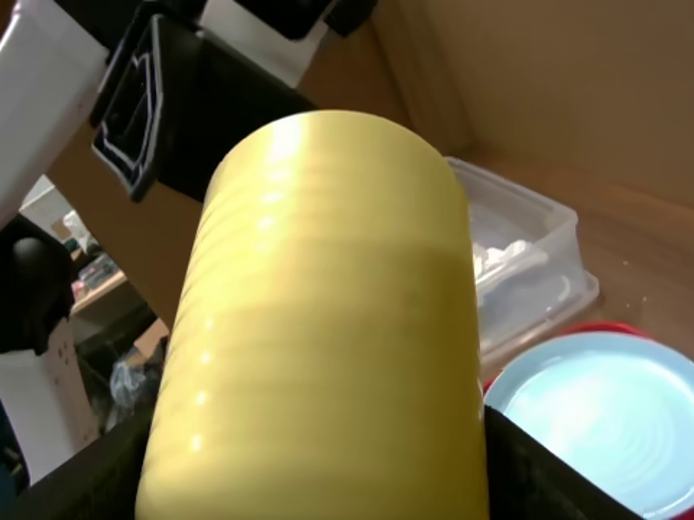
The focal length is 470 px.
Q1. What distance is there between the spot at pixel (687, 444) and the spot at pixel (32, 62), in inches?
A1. Approximately 20.4 in.

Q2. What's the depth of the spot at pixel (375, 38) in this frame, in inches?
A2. Maybe 34.6 in.

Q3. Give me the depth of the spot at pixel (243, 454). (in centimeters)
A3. Approximately 6.4 cm.

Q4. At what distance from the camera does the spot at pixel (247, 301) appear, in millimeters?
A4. The camera is 78 mm from the spot at pixel (247, 301).

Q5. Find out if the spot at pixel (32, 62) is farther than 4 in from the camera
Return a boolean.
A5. true

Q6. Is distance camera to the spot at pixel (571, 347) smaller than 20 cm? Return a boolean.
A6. false

